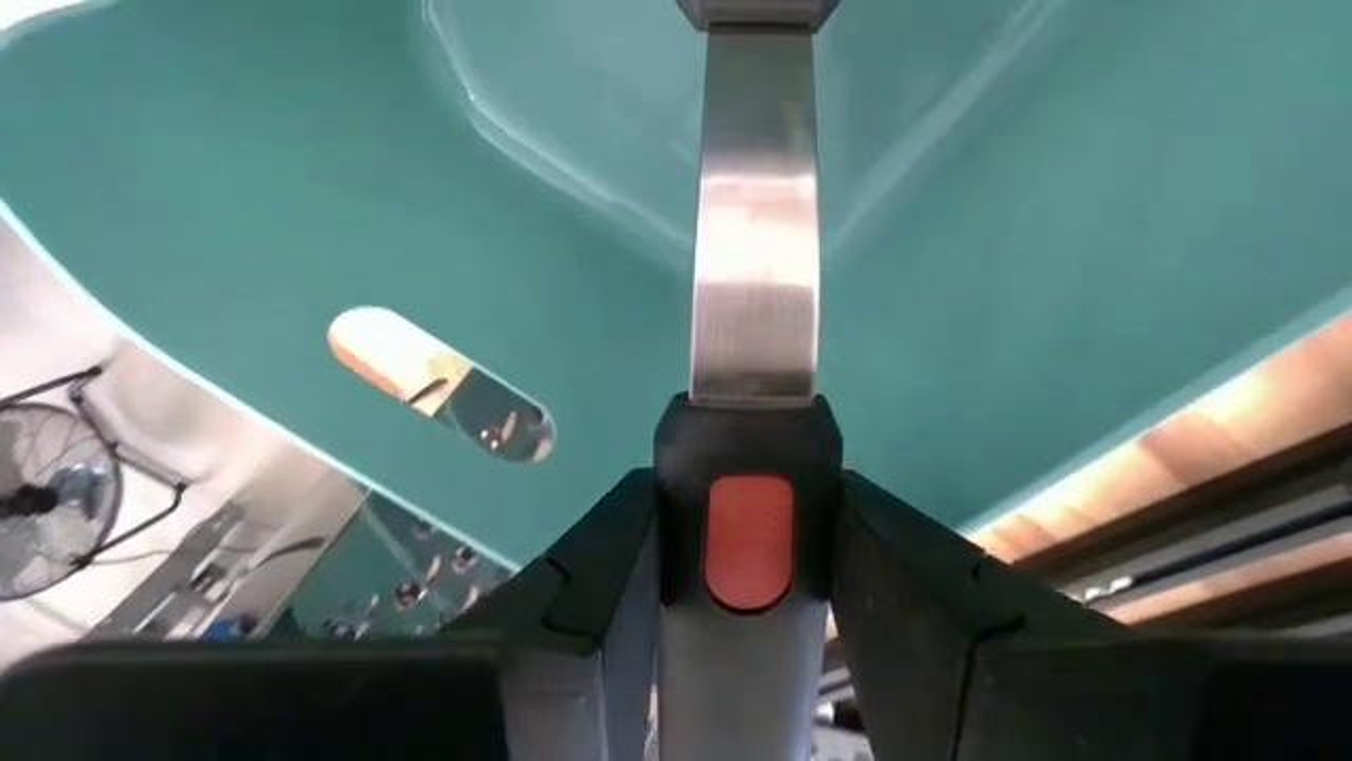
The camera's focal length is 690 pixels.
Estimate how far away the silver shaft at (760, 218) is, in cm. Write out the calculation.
True span ≈ 1.7 cm
Opposite edges: (698, 216), (816, 220)
Apparent span = √((816 - 698)² + (220 - 216)²) = 118 px
Distance = focal length × true span / apparent span = 690 × 1.7 / 118 = 9.9 cm
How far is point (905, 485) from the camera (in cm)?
12.3
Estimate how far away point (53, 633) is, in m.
2.594
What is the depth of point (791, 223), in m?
0.098
